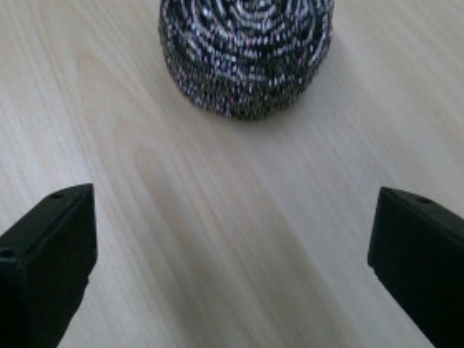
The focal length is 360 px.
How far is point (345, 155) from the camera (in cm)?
14.2
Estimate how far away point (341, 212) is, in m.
0.137
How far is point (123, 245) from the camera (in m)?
0.139
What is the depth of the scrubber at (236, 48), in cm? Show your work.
Actual span ~ 5.6 cm
Edge pixels: (162, 48), (328, 48)
Apparent span = 328 - 162 = 166 px
Depth = focal length * actual span / apparent span = 360 * 5.6 / 166 = 12.1 cm
